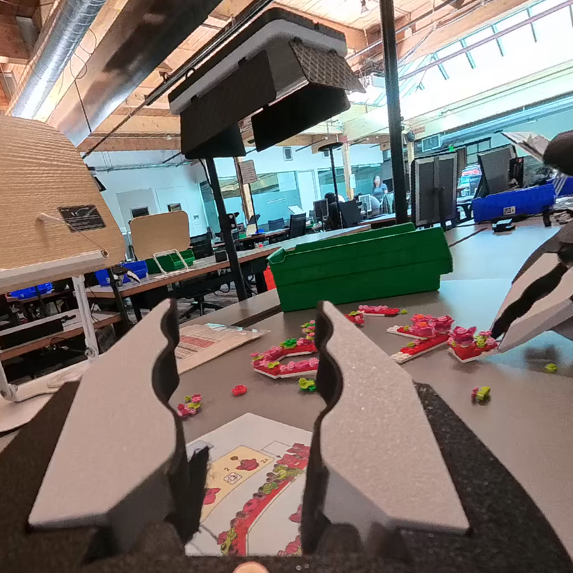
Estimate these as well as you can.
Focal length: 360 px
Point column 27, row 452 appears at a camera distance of 6.2 cm.
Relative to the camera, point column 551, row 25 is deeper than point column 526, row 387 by 558.8 cm.
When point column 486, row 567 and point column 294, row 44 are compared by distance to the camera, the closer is point column 486, row 567.
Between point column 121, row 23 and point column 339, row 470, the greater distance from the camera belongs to point column 121, row 23.
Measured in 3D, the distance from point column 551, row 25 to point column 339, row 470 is 760.5 cm.
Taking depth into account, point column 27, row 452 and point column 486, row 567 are 8.5 cm apart.
